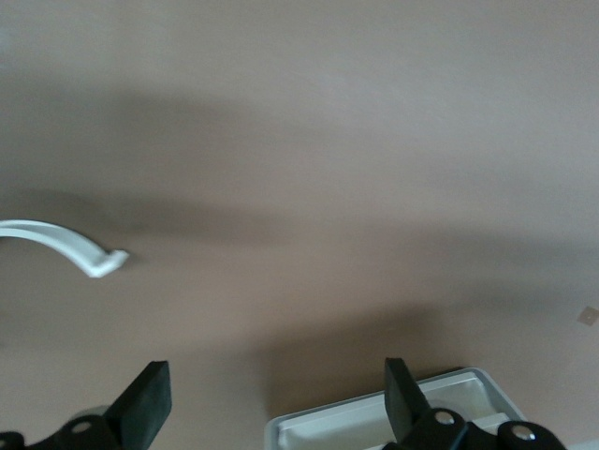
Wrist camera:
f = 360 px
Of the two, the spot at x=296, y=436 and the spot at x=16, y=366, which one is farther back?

the spot at x=296, y=436

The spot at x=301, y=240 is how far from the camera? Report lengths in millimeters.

372mm

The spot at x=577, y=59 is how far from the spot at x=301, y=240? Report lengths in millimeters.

320mm

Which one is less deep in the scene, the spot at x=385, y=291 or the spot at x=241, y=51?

the spot at x=241, y=51

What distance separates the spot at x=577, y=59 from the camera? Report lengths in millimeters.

347mm

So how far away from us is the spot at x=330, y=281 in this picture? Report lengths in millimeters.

394mm

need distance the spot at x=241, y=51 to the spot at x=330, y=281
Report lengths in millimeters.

240mm

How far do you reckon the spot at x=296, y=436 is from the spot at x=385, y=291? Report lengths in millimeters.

211mm

